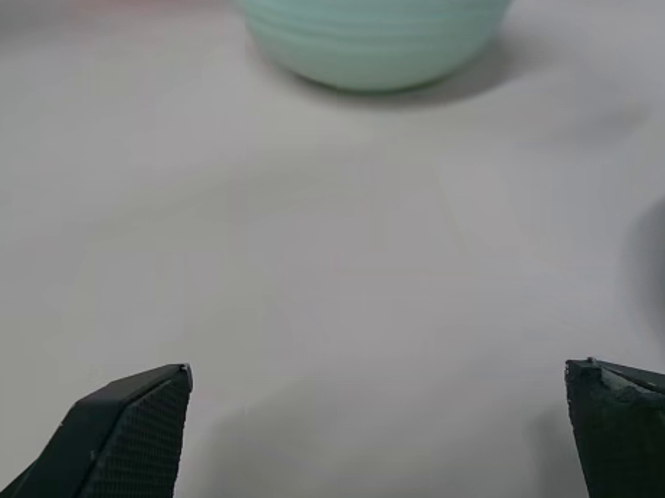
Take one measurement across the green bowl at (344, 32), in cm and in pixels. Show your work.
Actual size ~ 9.8 cm
Edges: (249, 32), (495, 32)
Size in the image = 495 - 249 = 246 px
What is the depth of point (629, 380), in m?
0.082
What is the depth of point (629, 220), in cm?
18.5
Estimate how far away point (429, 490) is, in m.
0.119
